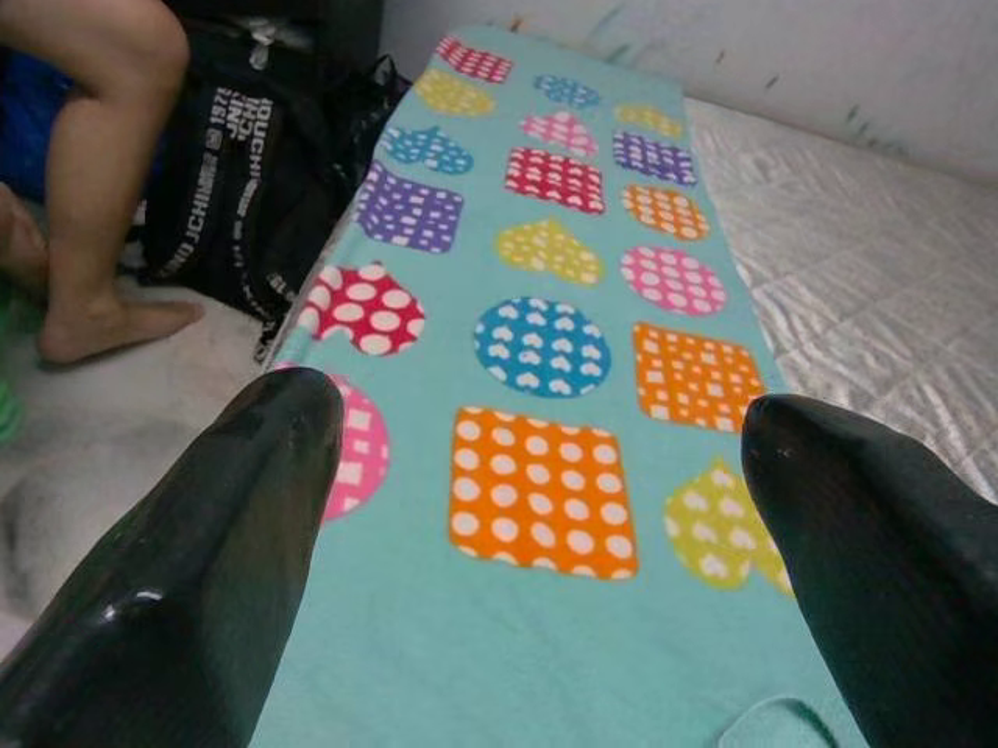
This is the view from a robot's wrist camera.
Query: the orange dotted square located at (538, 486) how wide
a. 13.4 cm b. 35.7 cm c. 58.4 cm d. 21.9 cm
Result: a.
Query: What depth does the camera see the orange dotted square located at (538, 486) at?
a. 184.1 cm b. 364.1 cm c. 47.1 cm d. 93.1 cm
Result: c.
